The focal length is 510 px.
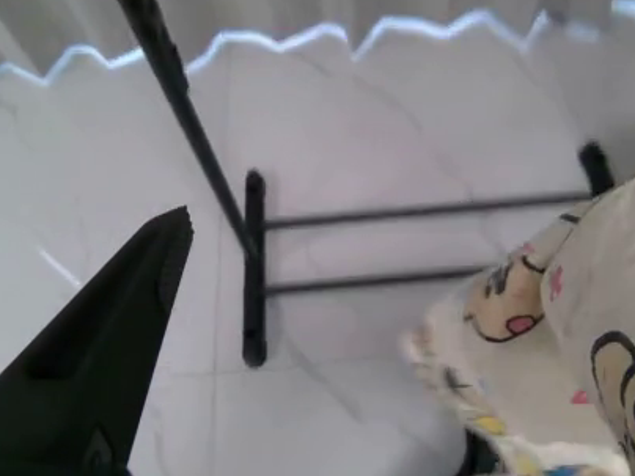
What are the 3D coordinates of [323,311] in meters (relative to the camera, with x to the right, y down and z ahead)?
(0.012, 0.137, 0.950)

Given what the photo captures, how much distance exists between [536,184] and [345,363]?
21.67 inches

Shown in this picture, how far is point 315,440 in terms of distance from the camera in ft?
2.78

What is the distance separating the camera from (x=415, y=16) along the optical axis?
4.071 ft

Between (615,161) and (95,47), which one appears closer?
(615,161)

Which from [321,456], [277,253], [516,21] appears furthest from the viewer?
[516,21]

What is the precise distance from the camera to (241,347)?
933 millimetres

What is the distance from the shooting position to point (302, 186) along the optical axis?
1089mm

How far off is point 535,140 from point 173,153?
799 mm

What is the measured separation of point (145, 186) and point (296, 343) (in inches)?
19.01

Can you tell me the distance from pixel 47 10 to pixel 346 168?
77.7cm

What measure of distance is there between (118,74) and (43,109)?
19.1 cm

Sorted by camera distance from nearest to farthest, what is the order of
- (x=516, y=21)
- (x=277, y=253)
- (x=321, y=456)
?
(x=321, y=456) → (x=277, y=253) → (x=516, y=21)

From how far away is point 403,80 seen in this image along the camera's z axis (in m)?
1.20

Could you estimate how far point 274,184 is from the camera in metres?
1.10

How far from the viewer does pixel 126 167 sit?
1.14 meters

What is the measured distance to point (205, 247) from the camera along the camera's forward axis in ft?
3.39

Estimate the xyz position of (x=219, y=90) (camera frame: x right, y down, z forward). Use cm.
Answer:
(-23.1, -35.1, 122.4)

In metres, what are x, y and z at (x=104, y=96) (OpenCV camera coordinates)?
(-0.504, -0.336, 1.235)

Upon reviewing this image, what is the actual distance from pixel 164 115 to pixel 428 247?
67.6 cm

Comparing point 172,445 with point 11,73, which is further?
point 11,73

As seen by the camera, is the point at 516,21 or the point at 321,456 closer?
the point at 321,456

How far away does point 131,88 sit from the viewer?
4.076 ft
